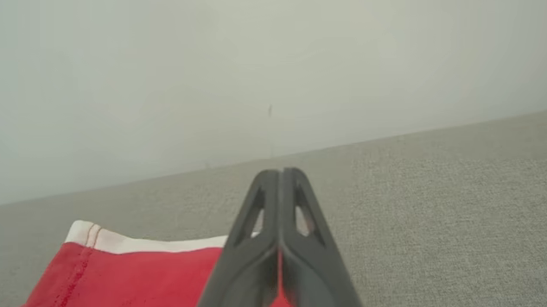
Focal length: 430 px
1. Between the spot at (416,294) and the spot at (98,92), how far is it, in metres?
0.545
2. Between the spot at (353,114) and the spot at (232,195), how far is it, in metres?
0.256
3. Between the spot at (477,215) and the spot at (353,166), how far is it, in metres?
0.128
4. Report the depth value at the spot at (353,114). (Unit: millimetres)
579
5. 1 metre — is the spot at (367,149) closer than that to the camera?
Yes
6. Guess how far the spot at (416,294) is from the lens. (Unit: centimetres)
23.1
